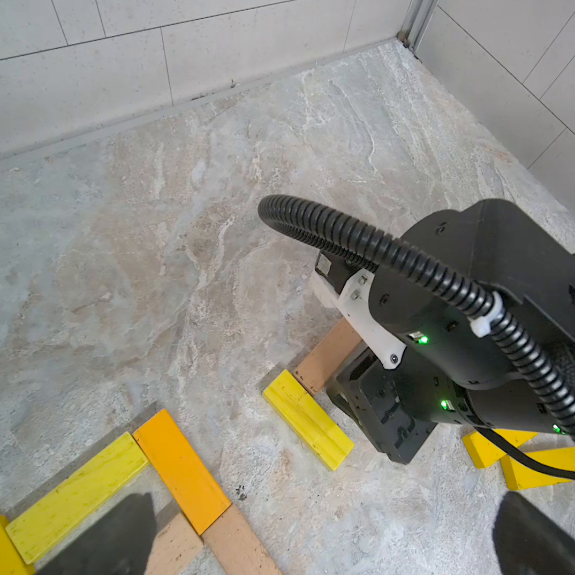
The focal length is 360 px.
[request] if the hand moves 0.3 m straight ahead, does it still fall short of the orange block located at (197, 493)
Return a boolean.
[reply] false
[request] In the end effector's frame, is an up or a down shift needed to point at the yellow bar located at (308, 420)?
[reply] down
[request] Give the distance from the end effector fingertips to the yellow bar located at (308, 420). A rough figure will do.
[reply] 0.23 m
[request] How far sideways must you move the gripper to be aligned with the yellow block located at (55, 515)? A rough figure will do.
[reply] 0.19 m left
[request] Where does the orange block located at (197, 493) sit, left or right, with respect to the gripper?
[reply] left
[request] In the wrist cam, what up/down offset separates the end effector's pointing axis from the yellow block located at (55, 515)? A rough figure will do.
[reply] 0.15 m down
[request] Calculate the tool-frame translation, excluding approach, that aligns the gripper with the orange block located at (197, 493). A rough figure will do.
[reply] 0.10 m left / 0.16 m down
